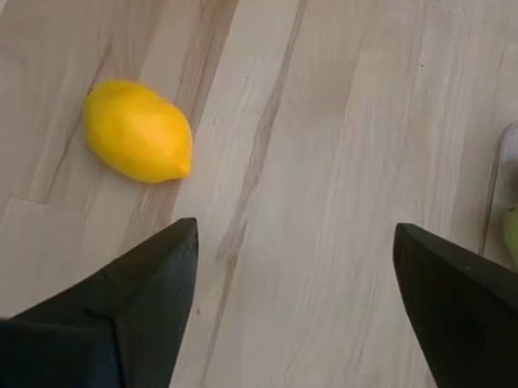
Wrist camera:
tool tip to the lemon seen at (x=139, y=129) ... 139 mm
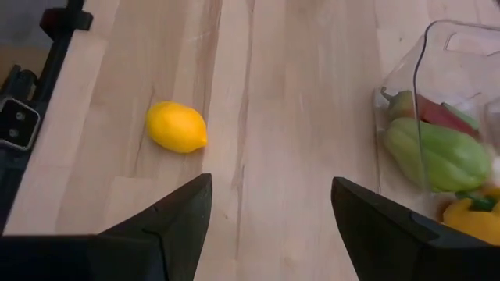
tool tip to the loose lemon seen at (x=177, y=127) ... 170 mm
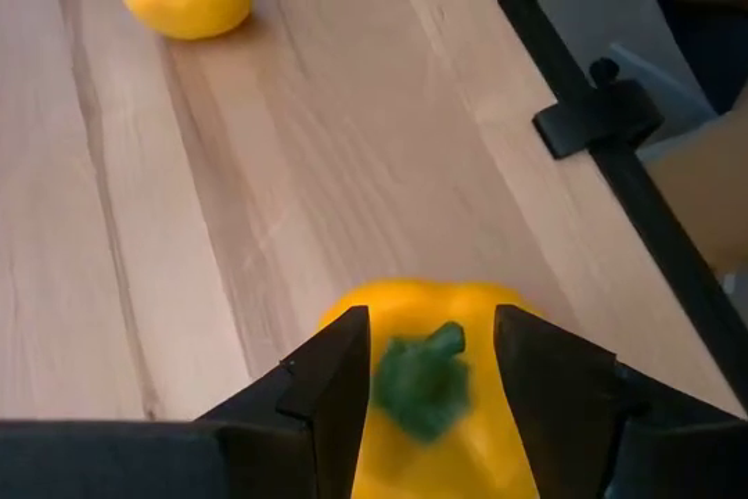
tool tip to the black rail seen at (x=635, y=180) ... 158 mm
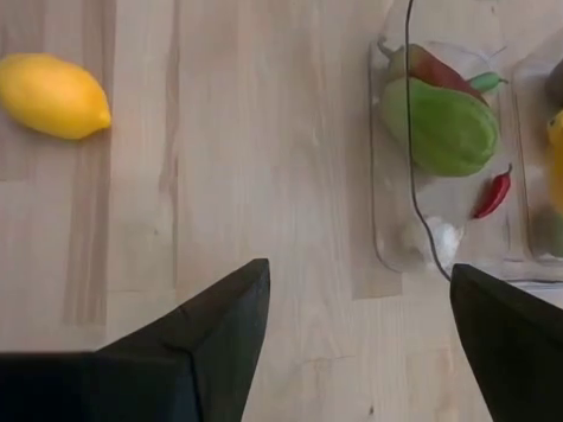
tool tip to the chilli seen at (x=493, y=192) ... 310 mm
